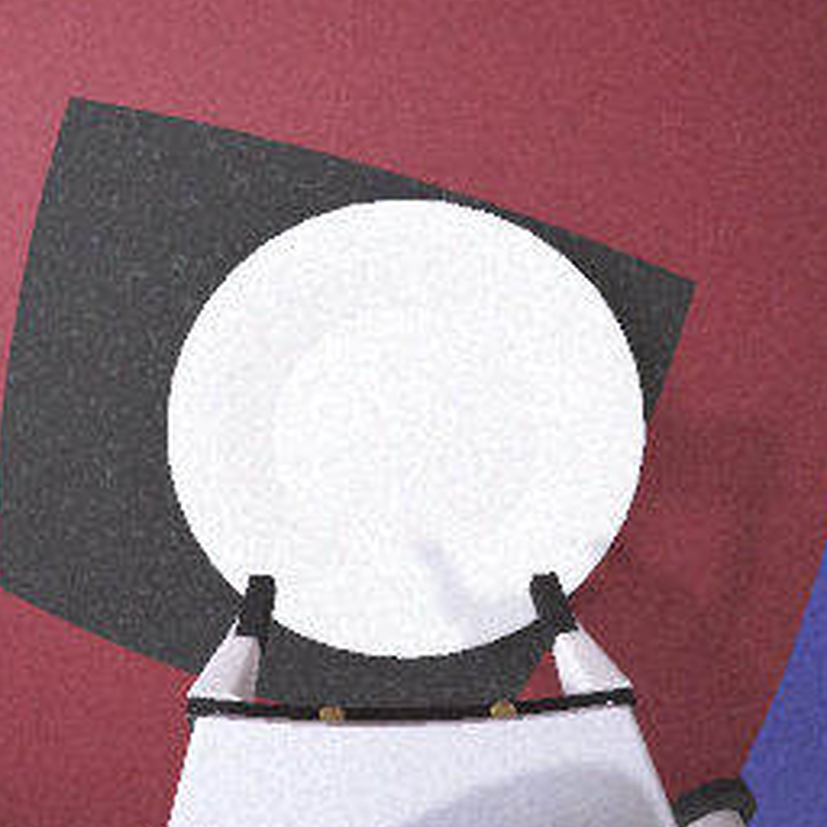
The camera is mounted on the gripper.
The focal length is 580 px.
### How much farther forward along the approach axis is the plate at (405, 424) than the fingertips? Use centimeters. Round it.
Around 12 centimeters forward.

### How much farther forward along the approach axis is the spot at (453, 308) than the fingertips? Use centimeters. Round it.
Around 12 centimeters forward.

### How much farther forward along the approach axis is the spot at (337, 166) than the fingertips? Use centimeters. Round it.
Around 14 centimeters forward.

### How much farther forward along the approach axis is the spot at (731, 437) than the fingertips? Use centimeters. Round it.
Around 11 centimeters forward.

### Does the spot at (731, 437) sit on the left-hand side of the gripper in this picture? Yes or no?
no

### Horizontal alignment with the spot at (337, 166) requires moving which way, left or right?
For the spot at (337, 166), it's left.

